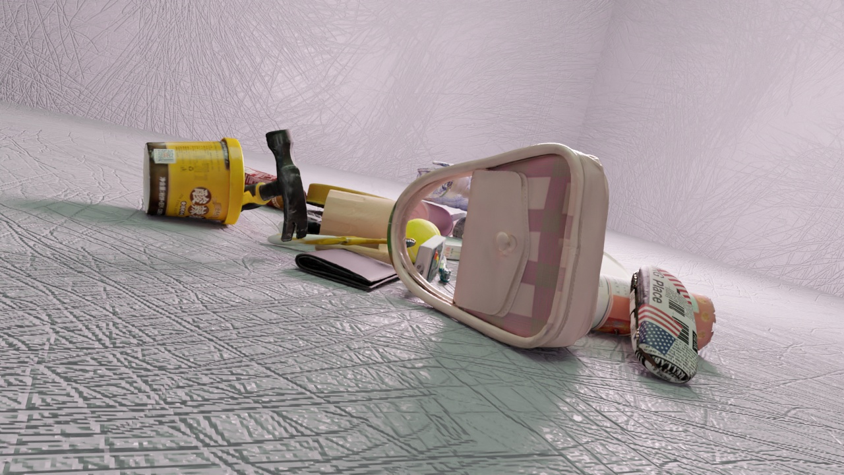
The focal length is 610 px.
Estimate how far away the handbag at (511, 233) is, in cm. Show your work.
Endpoints: (387, 237), (605, 237)
Real size ~ 22.5 cm
Size in pixels = 605 - 387 = 218 px
Distance from the camera = focal length * real size / size in pixels = 610 * 22.5 / 218 = 63.0 cm
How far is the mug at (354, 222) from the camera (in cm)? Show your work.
Endpoints: (320, 222), (387, 234)
Real size ~ 9.4 cm
Size in pixels = sqrt((387 - 320)**2 + (234 - 222)**2) = 68 px
Distance from the camera = focal length * real size / size in pixels = 610 * 9.4 / 68 = 84.3 cm
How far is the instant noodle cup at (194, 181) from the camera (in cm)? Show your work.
Endpoints: (143, 181), (244, 181)
Real size ~ 13.5 cm
Size in pixels = 244 - 143 = 101 px
Distance from the camera = focal length * real size / size in pixels = 610 * 13.5 / 101 = 81.5 cm
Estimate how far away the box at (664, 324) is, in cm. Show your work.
Endpoints: (661, 269), (667, 380)
Real size ~ 11.6 cm
Size in pixels = sqrt((667 - 661)**2 + (380 - 269)**2) = 111 px
Distance from the camera = focal length * real size / size in pixels = 610 * 11.6 / 111 = 63.7 cm
